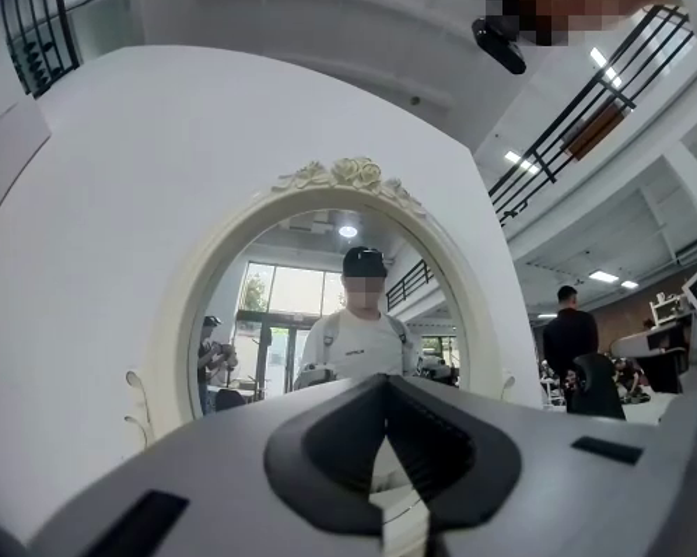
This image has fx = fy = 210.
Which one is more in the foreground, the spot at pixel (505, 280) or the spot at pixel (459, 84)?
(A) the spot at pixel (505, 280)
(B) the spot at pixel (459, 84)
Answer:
(A) the spot at pixel (505, 280)
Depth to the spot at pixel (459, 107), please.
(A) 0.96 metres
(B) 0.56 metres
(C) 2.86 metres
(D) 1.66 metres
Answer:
(C) 2.86 metres
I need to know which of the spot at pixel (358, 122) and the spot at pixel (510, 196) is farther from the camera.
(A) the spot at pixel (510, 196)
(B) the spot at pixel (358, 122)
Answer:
(A) the spot at pixel (510, 196)
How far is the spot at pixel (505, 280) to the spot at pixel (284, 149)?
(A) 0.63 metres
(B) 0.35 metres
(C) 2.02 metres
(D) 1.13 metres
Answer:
(A) 0.63 metres
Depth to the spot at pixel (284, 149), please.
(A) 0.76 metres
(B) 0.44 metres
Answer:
(B) 0.44 metres
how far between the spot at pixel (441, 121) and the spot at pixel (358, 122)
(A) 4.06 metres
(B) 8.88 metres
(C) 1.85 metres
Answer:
(A) 4.06 metres
